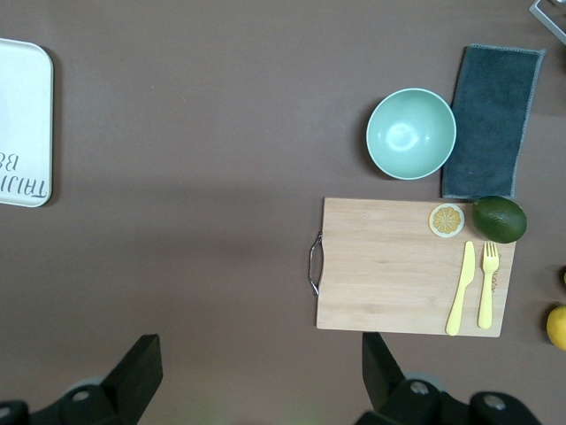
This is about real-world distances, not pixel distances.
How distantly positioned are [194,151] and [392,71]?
0.35 meters

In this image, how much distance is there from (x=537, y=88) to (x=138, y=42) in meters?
0.64

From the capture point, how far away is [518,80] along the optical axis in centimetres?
53.7

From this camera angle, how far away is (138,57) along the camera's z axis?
1.794 feet

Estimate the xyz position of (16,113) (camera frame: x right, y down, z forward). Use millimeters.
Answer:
(-446, -166, 563)

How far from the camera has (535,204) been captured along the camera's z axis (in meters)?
0.57

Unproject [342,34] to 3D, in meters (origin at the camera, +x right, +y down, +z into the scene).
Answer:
(0.091, -0.281, 0.534)

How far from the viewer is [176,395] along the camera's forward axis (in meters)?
0.65

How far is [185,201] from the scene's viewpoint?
586 mm

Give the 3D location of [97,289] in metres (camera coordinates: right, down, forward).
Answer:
(-0.340, 0.137, 0.618)

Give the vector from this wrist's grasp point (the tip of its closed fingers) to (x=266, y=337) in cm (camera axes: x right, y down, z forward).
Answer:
(-2.3, 16.7, 46.2)

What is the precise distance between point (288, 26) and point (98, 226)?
463 mm

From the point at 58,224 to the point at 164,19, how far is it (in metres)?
0.39

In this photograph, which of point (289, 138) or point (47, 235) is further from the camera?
point (47, 235)

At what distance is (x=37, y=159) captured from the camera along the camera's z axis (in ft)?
1.88

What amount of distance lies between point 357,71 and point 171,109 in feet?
1.01

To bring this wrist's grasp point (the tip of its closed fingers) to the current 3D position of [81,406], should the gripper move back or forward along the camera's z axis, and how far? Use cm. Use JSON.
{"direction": "back", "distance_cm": 6.6}

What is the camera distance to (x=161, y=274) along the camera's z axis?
610mm

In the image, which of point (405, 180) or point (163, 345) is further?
point (163, 345)

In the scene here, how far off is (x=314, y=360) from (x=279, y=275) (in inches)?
6.96

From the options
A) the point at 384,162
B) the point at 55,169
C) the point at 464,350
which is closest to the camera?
the point at 384,162

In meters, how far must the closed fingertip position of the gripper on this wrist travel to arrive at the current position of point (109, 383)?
0.07

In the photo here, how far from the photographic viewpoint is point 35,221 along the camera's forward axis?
59.8 cm

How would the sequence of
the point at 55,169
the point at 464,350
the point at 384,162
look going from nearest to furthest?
the point at 384,162, the point at 55,169, the point at 464,350

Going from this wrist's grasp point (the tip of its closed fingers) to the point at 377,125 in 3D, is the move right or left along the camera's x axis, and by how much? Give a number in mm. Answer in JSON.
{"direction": "right", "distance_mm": 156}

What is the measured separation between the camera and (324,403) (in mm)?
645

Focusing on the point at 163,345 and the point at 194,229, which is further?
the point at 163,345
